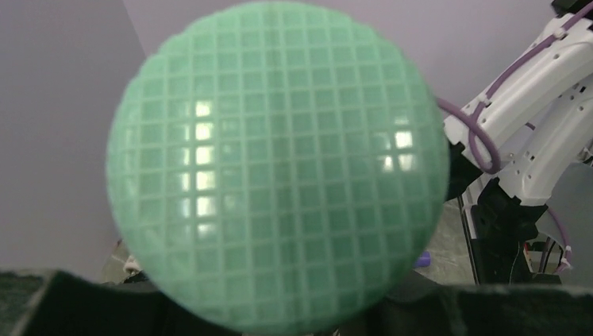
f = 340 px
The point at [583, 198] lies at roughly 25.9 in from the camera.
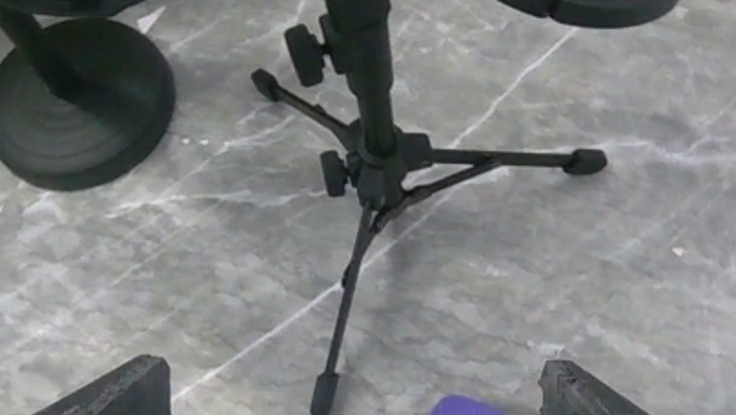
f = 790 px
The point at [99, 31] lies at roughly 18.7 in from the camera.
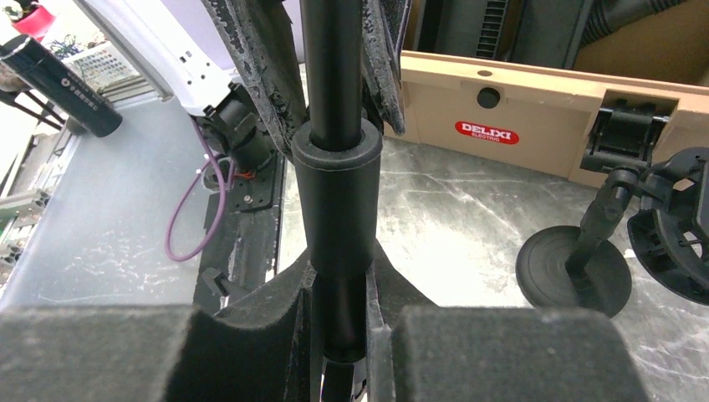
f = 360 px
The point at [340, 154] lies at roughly 2.8 in from the camera.
